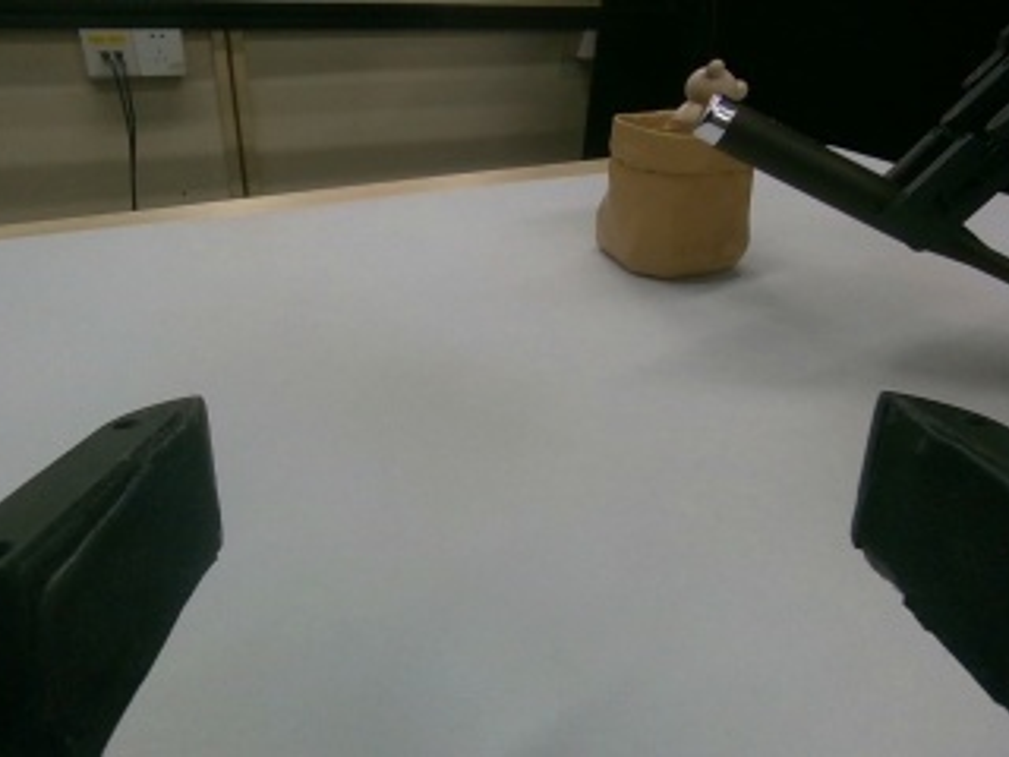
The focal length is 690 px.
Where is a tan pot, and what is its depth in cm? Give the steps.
Location: (673, 212)
Edge pixels: (669, 277), (679, 129)
Size in the image = sqrt((679 - 669)**2 + (277 - 129)**2) = 148 px
True size ~ 7.6 cm
Distance = focal length * true size / size in the image = 690 * 7.6 / 148 = 35.4 cm
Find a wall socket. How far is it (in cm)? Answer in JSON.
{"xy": [149, 45], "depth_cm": 125.0}
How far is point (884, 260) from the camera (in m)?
0.417
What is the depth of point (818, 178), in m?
0.265
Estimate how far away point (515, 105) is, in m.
1.650
